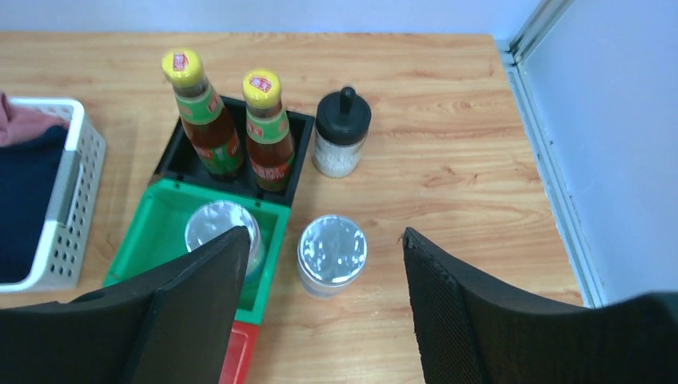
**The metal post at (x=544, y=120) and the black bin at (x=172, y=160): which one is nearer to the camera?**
The black bin.

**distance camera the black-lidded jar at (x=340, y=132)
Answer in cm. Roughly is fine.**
38 centimeters.

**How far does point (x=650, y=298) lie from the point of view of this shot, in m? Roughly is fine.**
0.03 meters.

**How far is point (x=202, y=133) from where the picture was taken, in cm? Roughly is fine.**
35 centimeters.

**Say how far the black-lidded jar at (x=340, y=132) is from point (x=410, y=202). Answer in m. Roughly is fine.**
0.16 meters.

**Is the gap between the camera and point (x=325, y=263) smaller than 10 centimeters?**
No.

